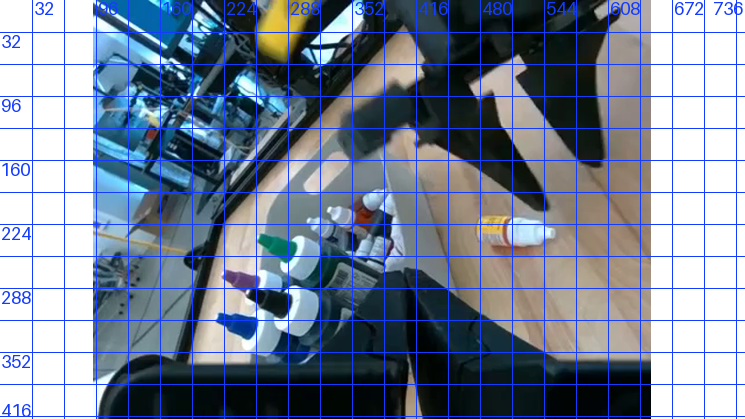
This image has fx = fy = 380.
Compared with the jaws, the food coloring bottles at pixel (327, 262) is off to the left.
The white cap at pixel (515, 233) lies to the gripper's right.
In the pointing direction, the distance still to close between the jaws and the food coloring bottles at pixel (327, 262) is 12.5 cm.
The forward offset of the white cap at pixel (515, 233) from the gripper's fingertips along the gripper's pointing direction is 11.3 cm.
